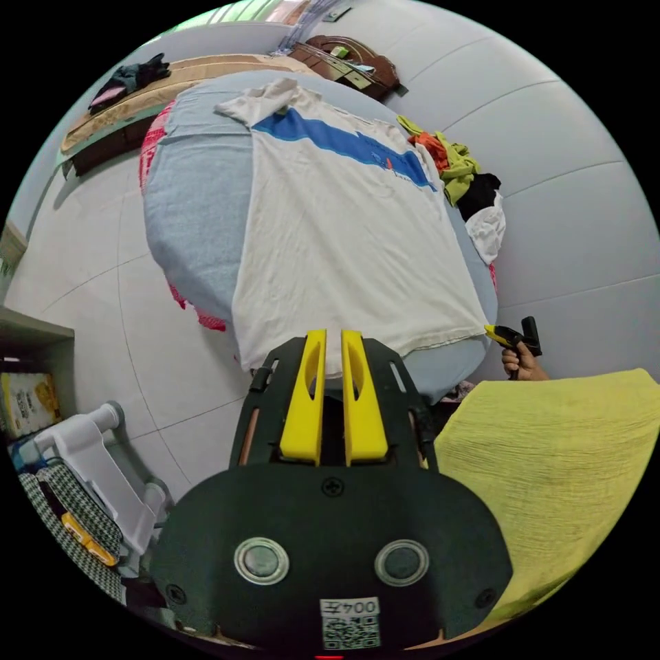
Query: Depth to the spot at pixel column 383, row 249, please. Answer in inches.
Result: 12.0 inches
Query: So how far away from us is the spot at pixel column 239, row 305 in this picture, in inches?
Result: 7.4 inches
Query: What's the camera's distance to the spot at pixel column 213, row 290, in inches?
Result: 7.1 inches
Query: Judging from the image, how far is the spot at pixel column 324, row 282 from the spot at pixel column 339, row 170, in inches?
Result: 9.6 inches
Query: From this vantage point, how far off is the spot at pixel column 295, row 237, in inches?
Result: 9.0 inches
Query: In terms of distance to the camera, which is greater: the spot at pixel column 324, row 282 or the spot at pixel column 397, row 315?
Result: the spot at pixel column 397, row 315
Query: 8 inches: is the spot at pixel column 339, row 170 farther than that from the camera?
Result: yes
